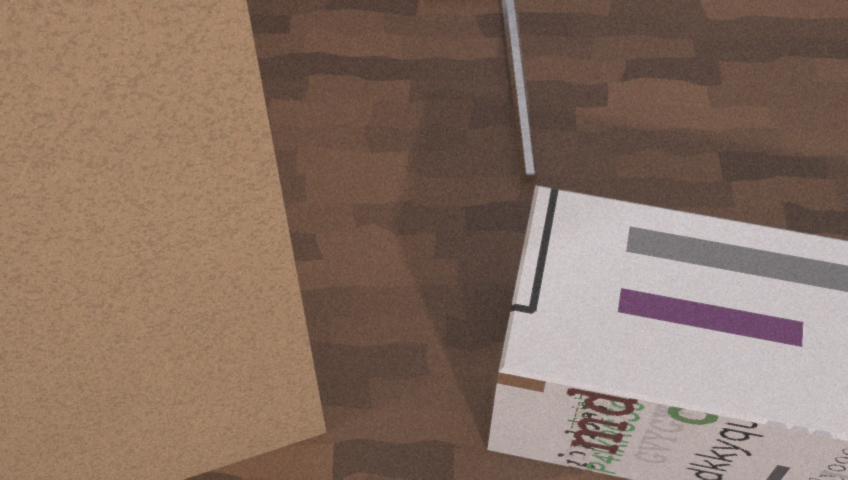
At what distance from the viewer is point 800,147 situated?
29.0cm

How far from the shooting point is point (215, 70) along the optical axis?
141mm

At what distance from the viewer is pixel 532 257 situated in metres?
0.223

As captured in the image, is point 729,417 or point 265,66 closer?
point 729,417

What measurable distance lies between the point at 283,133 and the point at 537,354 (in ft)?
0.363

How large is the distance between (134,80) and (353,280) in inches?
5.33

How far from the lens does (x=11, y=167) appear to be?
0.468ft

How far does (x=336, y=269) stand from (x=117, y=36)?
0.143m

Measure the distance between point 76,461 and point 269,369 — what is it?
4.3 centimetres

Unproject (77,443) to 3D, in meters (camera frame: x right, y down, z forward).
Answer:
(-0.066, 0.039, 0.211)

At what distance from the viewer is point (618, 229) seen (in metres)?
0.227

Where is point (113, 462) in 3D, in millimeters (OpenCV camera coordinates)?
(-62, 45, 223)

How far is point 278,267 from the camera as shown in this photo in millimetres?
184

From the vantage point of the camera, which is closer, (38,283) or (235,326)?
(38,283)

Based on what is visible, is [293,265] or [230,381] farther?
[230,381]

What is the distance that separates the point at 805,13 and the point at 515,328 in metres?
0.157

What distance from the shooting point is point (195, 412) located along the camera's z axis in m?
0.218

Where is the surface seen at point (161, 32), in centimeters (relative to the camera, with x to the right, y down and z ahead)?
(-3.1, -2.5, 13.3)

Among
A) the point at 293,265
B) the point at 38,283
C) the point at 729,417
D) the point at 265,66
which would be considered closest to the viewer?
the point at 38,283

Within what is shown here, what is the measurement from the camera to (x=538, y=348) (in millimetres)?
213

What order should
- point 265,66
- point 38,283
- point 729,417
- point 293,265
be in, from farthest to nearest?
point 265,66 → point 729,417 → point 293,265 → point 38,283

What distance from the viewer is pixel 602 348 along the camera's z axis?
0.698 ft
